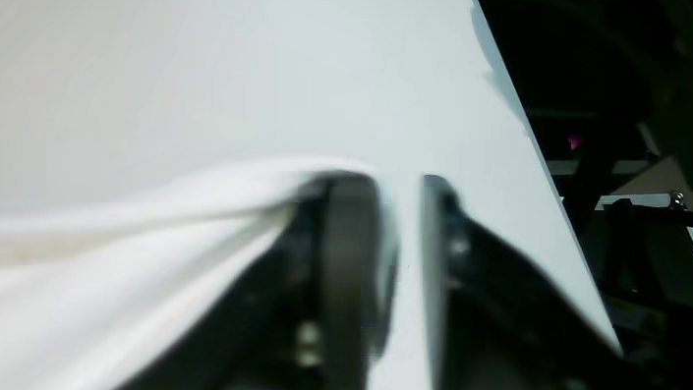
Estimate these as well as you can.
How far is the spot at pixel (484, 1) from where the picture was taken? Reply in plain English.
The spot at pixel (484, 1) sits about 33.6 cm away.

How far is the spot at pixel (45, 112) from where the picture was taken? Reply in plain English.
The spot at pixel (45, 112) sits about 23.9 cm away.

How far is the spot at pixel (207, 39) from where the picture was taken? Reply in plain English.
The spot at pixel (207, 39) sits about 28.1 cm away.

